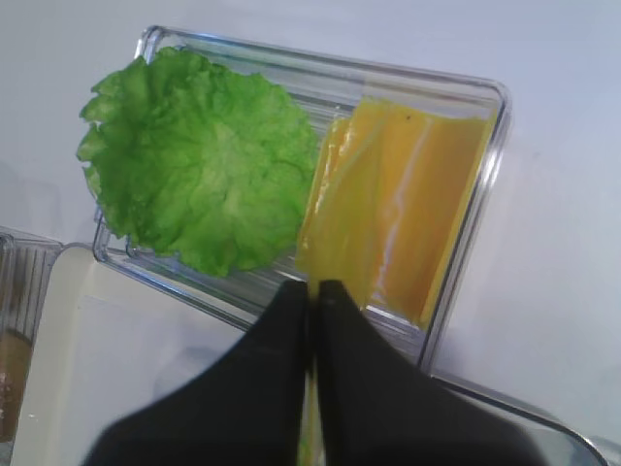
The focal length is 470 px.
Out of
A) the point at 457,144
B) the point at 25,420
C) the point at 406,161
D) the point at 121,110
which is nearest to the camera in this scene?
the point at 457,144

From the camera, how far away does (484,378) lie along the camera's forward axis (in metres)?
0.244

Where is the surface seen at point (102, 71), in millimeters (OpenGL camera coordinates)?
(-164, 115, -372)

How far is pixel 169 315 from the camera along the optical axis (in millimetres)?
331

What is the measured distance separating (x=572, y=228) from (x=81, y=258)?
1.072 ft

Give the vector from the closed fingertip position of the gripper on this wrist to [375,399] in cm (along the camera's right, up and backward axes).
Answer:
(0.9, 0.0, 5.8)

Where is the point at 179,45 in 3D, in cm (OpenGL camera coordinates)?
(-7.4, 9.5, -26.3)

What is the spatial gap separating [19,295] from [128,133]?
217mm

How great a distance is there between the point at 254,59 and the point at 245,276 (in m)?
0.122

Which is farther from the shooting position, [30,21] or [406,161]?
[30,21]

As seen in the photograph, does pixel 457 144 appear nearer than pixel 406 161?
Yes

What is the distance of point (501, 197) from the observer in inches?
9.65

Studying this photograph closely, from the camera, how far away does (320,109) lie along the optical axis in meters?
0.265

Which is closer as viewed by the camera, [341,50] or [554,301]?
[554,301]

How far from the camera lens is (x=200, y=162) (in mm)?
280

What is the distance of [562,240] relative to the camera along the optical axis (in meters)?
0.233

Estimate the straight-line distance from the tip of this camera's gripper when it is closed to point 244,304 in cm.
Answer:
16.0

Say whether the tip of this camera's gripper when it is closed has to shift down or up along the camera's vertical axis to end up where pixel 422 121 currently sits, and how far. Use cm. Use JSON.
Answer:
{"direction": "up", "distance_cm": 7.0}

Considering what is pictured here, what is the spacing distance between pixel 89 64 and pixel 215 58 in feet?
0.546

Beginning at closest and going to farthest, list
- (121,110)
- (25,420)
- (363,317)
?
1. (363,317)
2. (121,110)
3. (25,420)

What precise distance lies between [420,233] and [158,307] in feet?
0.686

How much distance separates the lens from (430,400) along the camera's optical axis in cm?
6.5

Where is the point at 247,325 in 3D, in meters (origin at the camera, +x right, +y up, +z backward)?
(-0.042, -0.069, -0.306)

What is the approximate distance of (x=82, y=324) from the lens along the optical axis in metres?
0.365

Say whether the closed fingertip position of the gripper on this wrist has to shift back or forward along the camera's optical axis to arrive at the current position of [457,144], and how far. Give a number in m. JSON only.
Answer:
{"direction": "forward", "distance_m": 0.077}

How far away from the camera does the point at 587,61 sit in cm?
23.2

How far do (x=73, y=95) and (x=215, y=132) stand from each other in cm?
18.0
